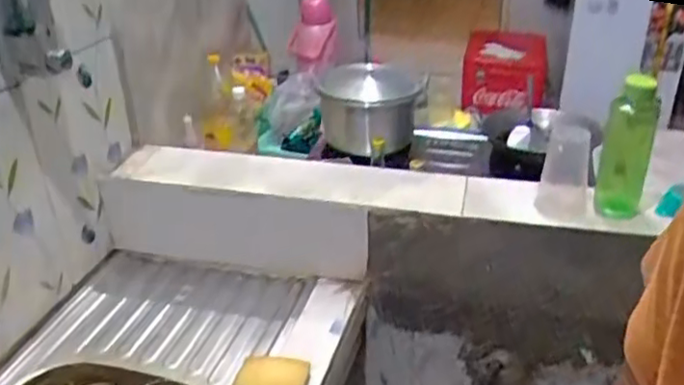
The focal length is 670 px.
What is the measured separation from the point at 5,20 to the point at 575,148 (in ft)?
2.909

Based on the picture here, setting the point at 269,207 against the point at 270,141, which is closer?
the point at 269,207

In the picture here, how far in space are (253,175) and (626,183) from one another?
624 millimetres

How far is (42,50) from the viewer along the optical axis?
2.982 ft

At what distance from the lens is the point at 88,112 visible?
3.589ft

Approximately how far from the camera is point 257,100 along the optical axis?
2.214 metres

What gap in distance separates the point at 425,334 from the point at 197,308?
42.8 cm

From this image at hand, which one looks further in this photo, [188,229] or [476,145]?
[476,145]

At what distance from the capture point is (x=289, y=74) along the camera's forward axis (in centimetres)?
248.4

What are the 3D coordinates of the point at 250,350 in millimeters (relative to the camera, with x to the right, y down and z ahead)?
(-148, 257, 1079)

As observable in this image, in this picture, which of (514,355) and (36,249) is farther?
(514,355)

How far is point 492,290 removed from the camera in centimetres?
117.8

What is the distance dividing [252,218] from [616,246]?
641 millimetres

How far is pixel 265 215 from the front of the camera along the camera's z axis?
1208 mm

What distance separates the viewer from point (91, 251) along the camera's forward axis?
122.8 cm

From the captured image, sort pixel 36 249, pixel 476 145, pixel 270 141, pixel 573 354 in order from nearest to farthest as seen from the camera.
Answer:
pixel 36 249 → pixel 573 354 → pixel 476 145 → pixel 270 141

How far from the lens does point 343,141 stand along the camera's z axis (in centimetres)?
191.9

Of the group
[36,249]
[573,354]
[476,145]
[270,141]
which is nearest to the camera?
[36,249]

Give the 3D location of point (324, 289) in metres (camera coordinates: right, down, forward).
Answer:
(-0.032, 0.176, 1.208)

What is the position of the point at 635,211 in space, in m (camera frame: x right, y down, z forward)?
(0.474, 0.030, 1.075)

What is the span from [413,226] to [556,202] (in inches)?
9.59

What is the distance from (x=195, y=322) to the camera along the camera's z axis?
3.834 ft

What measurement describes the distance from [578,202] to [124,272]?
2.739ft
